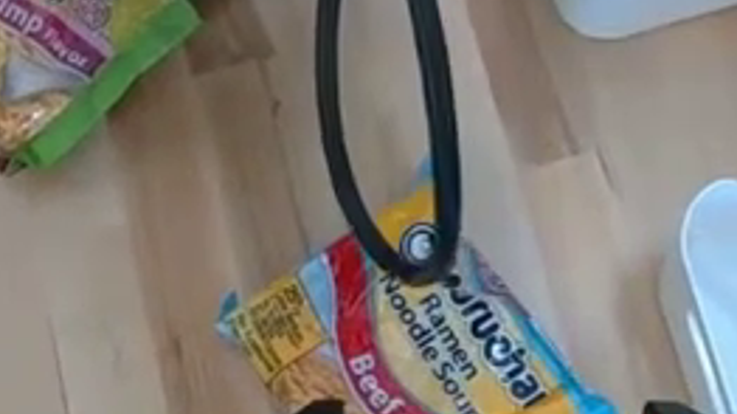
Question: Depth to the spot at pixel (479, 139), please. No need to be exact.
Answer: 41 cm

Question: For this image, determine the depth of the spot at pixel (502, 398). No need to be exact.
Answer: 35 cm

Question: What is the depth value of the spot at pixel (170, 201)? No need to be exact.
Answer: 42 cm

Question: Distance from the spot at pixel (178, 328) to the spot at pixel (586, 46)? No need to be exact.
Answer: 22 cm

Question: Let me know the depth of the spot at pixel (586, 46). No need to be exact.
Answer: 42 cm

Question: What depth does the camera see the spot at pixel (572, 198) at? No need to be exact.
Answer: 40 cm

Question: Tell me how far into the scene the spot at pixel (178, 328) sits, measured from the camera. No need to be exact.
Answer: 41 cm

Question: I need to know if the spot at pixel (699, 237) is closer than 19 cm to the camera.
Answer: nope

